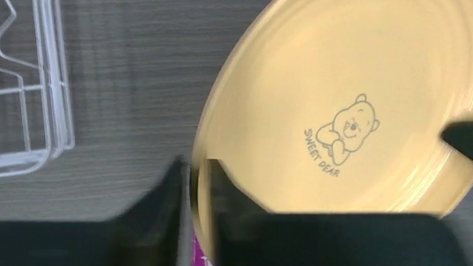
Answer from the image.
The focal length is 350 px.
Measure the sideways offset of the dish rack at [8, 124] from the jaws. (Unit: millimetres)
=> 196 millimetres left.
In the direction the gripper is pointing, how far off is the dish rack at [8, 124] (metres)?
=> 0.141 metres.
